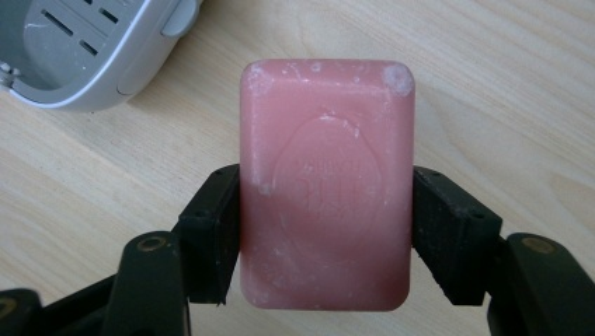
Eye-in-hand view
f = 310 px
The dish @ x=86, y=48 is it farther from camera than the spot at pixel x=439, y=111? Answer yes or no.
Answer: no
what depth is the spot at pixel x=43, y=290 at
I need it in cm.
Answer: Looks like 18.4 cm.
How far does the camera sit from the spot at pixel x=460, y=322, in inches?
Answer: Maybe 6.5 in.
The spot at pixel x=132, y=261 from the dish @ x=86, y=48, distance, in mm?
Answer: I get 120 mm.
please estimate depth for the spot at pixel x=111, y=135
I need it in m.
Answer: Estimated at 0.175 m.
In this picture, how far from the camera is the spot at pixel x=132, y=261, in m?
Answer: It's about 0.062 m away.
